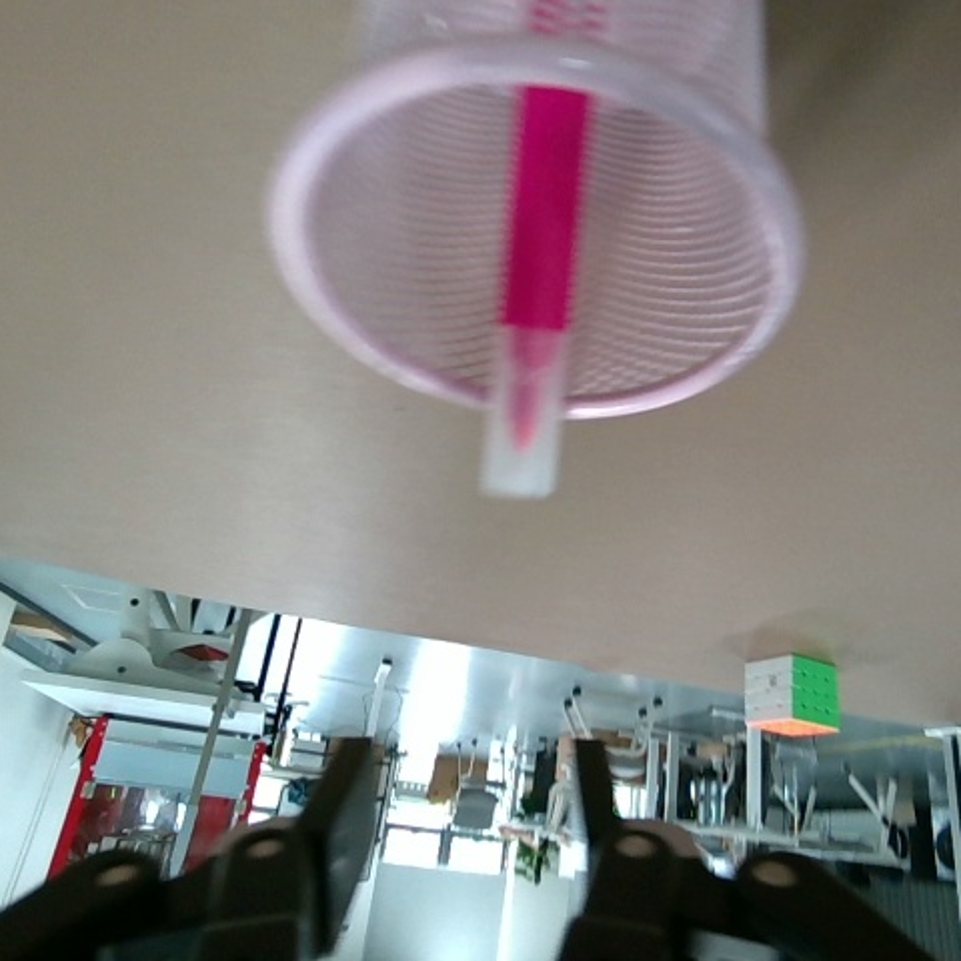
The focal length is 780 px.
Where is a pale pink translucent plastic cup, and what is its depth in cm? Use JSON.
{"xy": [675, 301], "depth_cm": 17.2}
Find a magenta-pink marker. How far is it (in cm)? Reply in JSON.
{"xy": [535, 281], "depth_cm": 15.2}
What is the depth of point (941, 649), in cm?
66.9
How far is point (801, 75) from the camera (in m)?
0.19
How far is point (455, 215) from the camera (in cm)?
16.4
